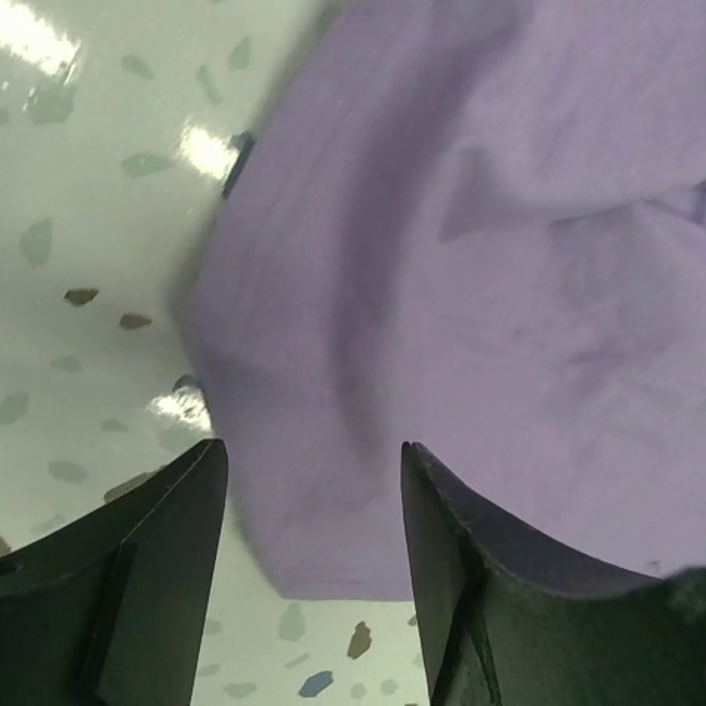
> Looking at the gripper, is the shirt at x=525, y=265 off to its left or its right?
It's right for the shirt at x=525, y=265.
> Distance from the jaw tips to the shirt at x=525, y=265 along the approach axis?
About 95 millimetres along the axis.
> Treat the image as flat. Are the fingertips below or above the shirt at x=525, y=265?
In the image, the fingertips are below the shirt at x=525, y=265.
